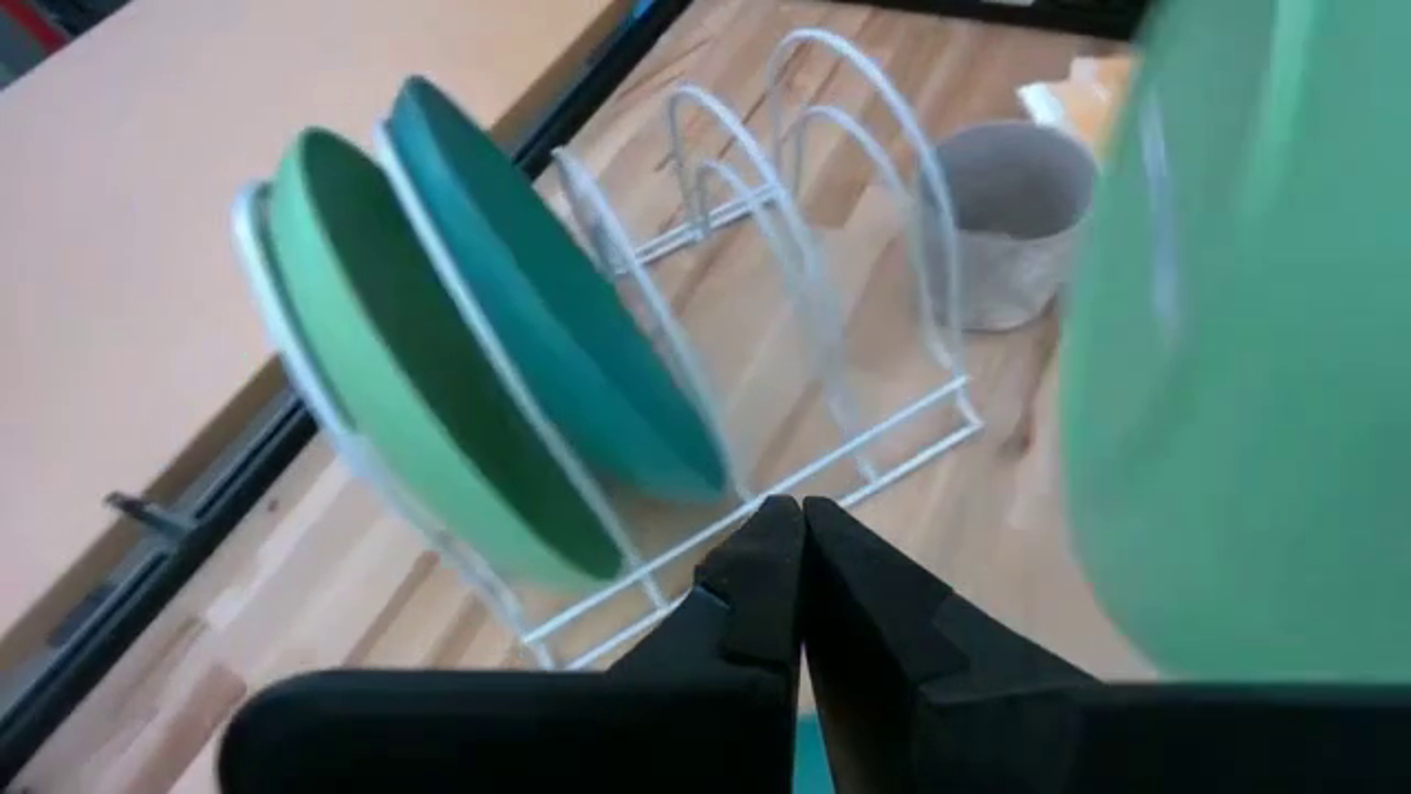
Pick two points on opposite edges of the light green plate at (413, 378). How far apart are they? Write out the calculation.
True size ≈ 19.0 cm
Edges: (281, 163), (544, 581)
Apparent size = √((544 − 281)² + (581 − 163)²) = 494 px
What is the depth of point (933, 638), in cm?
6.3
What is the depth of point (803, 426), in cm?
45.5
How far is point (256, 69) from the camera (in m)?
0.833
